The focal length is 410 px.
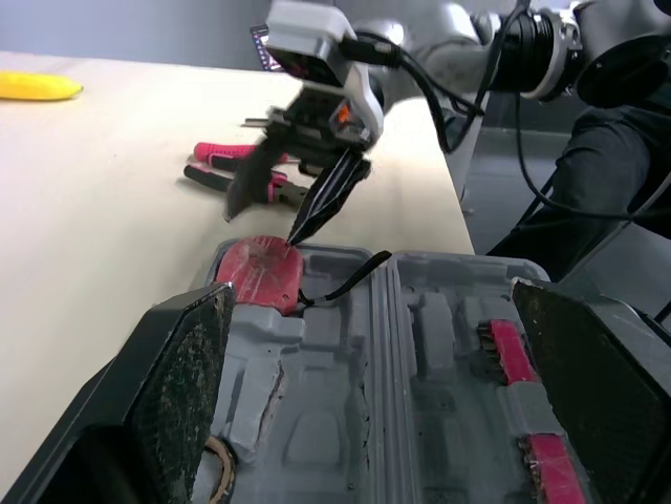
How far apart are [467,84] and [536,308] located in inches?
10.22

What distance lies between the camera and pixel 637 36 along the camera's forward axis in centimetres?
27.6

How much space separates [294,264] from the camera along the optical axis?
0.29 m

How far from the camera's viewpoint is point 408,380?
0.23 metres

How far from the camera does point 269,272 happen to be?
284mm

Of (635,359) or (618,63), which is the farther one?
(618,63)

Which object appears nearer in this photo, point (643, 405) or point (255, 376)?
point (643, 405)

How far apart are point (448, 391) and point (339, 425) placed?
6.6 cm

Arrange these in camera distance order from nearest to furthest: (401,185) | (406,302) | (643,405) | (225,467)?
(643,405), (225,467), (406,302), (401,185)

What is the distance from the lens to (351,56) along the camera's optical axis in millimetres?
224

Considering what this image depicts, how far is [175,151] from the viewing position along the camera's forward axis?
439mm

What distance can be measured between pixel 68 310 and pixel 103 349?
0.05 m

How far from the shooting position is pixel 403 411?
21.3cm

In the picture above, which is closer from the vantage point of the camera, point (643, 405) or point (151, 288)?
point (643, 405)

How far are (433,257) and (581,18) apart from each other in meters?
0.20

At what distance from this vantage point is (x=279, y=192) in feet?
1.26

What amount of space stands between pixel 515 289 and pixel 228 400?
0.525ft

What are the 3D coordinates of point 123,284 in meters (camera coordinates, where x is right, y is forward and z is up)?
(-0.150, 0.283, -0.018)

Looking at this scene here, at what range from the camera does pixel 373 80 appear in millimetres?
295

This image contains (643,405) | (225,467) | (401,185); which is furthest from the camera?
(401,185)

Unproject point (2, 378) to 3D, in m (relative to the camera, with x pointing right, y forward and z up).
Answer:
(-0.182, 0.222, -0.065)

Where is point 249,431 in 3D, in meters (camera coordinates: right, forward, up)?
(-0.045, 0.201, -0.083)

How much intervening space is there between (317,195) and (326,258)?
65 millimetres
